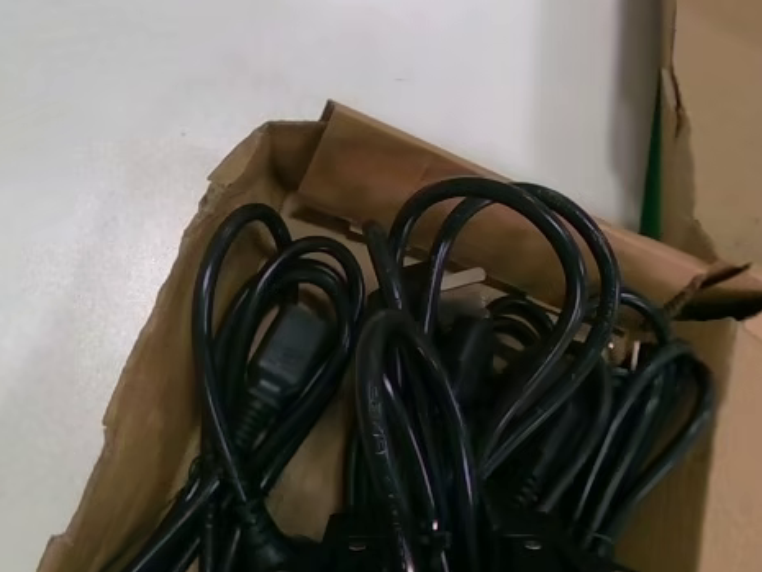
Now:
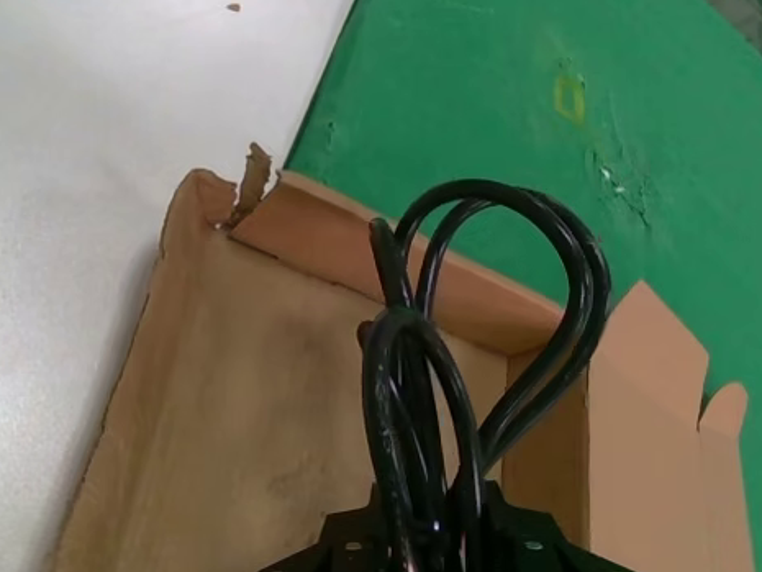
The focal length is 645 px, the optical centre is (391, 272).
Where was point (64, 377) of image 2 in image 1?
[597, 27]
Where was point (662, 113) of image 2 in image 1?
out of view
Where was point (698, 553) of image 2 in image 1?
out of view
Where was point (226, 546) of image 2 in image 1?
[713, 126]
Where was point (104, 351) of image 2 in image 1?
[613, 13]
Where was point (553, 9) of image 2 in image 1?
out of view
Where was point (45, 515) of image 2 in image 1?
[609, 100]
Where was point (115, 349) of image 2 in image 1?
[618, 13]
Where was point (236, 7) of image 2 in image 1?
out of view
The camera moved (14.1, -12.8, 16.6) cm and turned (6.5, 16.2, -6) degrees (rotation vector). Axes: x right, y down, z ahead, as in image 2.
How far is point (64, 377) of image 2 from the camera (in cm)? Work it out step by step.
In image 1: (597, 27)
Lens distortion: small
Without the rotation = (597, 27) rotated by (-6.5, -16.2, 6) degrees = (423, 129)
Parallax in x = 423 - 64 = 359 px
Pixels from centre = 423 - 391 = 32 px
Depth = (focal length * move right - pixels from centre * move ahead) / parallax = (645 * 14.1 - 32 * 16.6) / 359 = (9094.5 - 531.2) / 359 = 8563.3 / 359 = 23.9 cm
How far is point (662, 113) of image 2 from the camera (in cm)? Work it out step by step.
In image 1: out of view, so can't triangulate
Estimated depth ~ 55.4 cm
